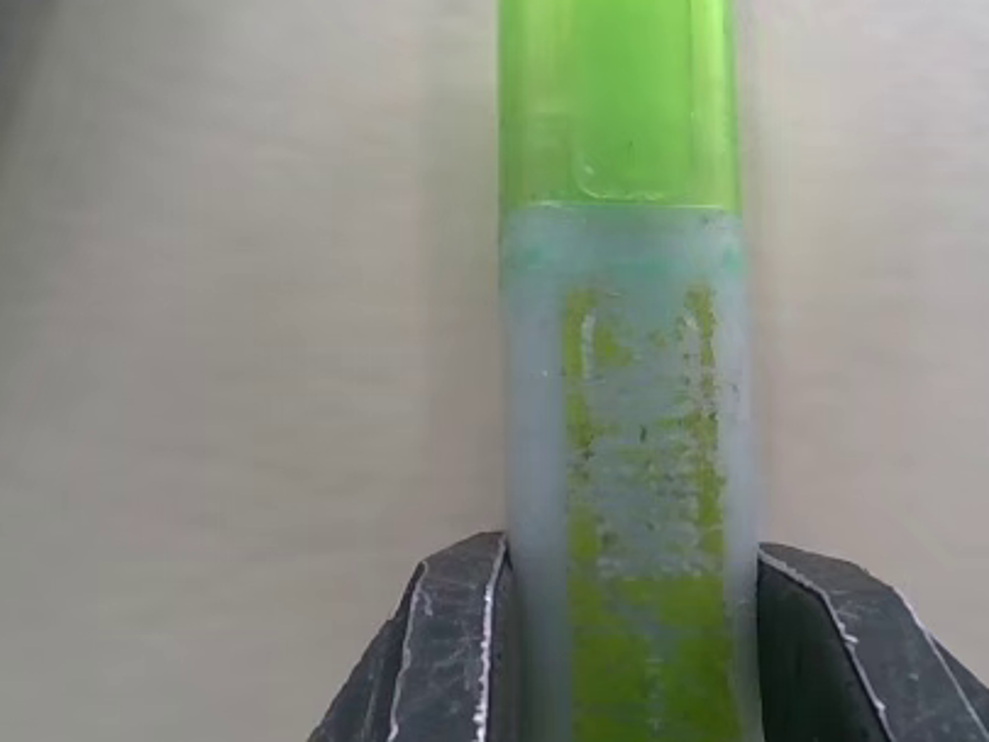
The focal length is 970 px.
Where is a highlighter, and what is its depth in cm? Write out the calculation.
Position in the image: (621, 438)
Edges: (511, 464), (750, 456)
Apparent size = sqrt((750 - 511)^2 + (464 - 456)^2) = 239 px
True size ≈ 2.3 cm
Depth = focal length * true size / apparent size = 970 * 2.3 / 239 = 9.3 cm
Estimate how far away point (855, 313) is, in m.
0.115
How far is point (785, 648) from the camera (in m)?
0.085
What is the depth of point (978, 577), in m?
0.117
